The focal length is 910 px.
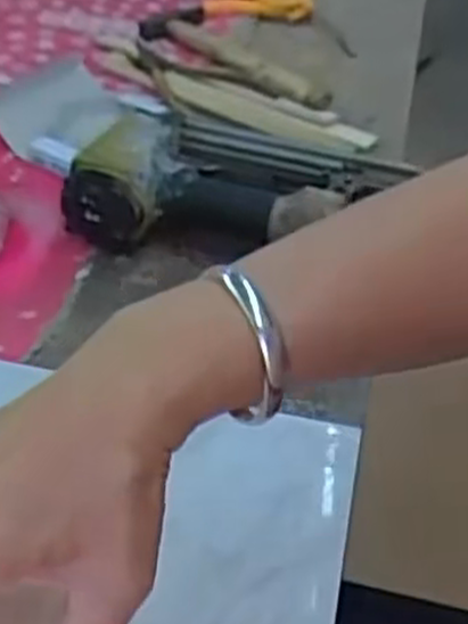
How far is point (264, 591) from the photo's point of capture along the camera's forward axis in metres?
0.433

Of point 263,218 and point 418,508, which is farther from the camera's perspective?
point 418,508

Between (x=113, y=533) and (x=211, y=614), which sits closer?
(x=113, y=533)

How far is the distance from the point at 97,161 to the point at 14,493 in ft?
1.271

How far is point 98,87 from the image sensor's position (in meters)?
0.857

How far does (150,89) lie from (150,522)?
621mm

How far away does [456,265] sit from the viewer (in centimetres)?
34.5

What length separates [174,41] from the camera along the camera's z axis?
3.064 ft

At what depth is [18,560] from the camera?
29.1cm

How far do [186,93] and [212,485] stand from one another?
47.6 centimetres

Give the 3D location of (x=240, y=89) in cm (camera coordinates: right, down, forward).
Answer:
(0.4, -19.8, 85.5)

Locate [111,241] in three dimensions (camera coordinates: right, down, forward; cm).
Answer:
(-8.9, -4.9, 65.8)

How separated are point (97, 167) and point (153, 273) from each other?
3.26 inches

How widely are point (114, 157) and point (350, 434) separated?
0.267 m

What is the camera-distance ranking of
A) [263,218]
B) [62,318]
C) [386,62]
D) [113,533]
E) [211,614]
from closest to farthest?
[113,533] < [211,614] < [62,318] < [263,218] < [386,62]

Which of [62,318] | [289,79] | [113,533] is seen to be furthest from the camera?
[289,79]

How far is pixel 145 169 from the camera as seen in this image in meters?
0.648

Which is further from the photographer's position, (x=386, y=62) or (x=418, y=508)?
(x=386, y=62)

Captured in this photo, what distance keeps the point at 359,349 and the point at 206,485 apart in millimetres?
167

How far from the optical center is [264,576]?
0.440m

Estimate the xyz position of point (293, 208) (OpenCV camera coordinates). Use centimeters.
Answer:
(3.9, -6.9, 64.6)

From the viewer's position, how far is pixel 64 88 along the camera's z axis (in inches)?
32.68

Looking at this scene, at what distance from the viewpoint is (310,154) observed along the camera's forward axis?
0.749m
